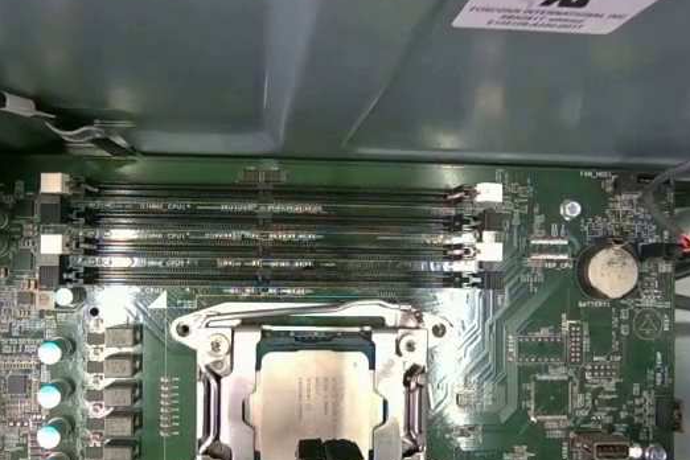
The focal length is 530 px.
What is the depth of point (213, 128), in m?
0.173
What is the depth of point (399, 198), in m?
0.194
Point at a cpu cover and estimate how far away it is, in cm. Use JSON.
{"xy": [235, 397], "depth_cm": 18.4}
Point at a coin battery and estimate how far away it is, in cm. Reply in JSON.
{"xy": [606, 271], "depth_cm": 19.6}
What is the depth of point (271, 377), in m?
0.184
